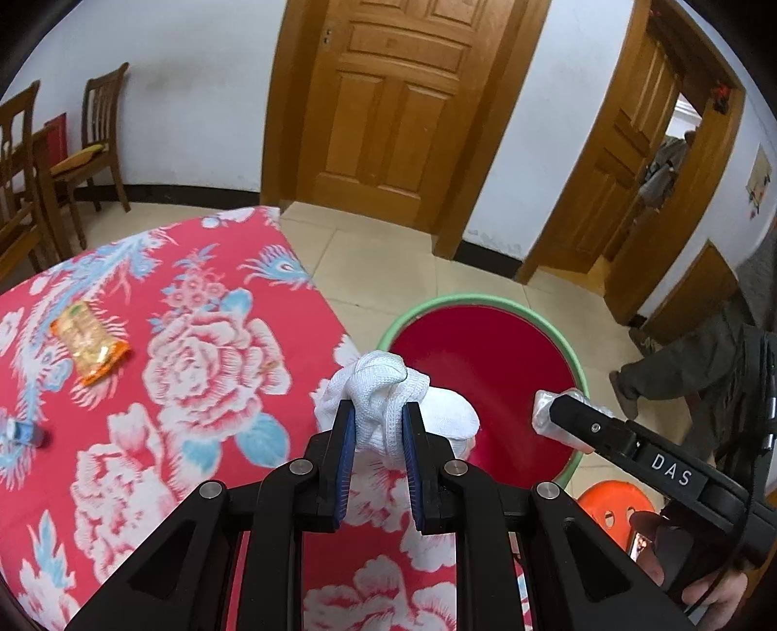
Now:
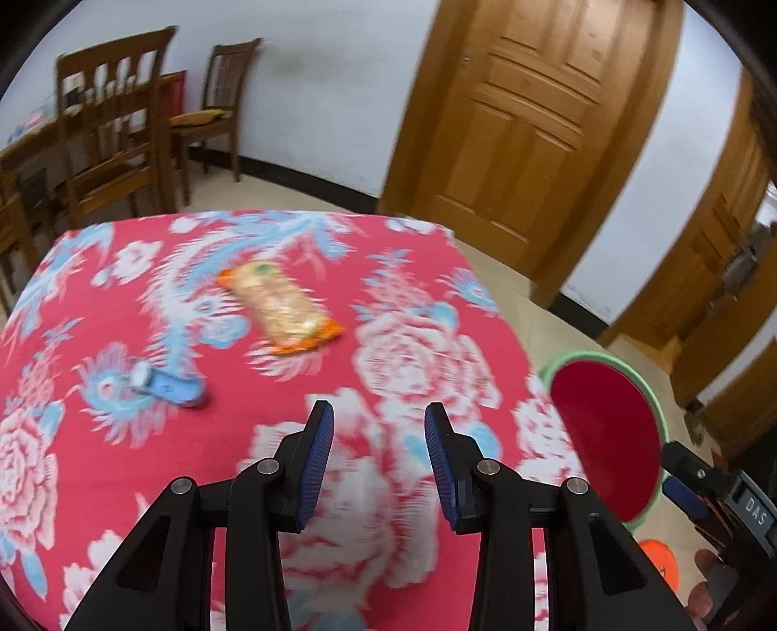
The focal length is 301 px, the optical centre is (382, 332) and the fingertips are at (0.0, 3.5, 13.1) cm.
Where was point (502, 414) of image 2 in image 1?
[291, 399]
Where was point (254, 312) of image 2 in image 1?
[71, 352]
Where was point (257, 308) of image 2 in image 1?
[69, 348]
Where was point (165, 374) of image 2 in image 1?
[25, 424]
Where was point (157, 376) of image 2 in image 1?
[21, 427]
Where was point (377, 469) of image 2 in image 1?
[159, 478]
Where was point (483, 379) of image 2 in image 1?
[272, 363]
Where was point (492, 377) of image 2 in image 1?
[281, 358]
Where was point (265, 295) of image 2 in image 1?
[74, 335]
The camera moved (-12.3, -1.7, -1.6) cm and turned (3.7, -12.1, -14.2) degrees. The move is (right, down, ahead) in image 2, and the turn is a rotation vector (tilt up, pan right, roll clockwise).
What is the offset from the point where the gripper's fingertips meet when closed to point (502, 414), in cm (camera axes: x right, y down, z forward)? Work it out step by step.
Same point in image 1: (291, 399)
Lens distortion: too large to triangulate
Estimated depth: about 21.5 cm
Right of the camera: about 9.4 cm
Down from the camera: about 6.4 cm
From the fingertips = (right, down, depth) - fingertips = (9.4, 6.4, 21.5) - (0.0, 3.5, 13.1) = (9.4, 2.9, 8.4) cm
Is that point where the fingertips would close? no
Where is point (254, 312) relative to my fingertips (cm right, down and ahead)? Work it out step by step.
Same point in image 1: (71, 352)
Lens distortion: too large to triangulate
Estimated depth: about 20.8 cm
Right of the camera: about -9.5 cm
Down from the camera: about -1.5 cm
From the fingertips = (right, down, depth) - fingertips = (-9.5, -1.5, 20.8) - (0.0, 3.5, 13.1) = (-9.5, -5.0, 7.7) cm
Is that point where the fingertips would close? no
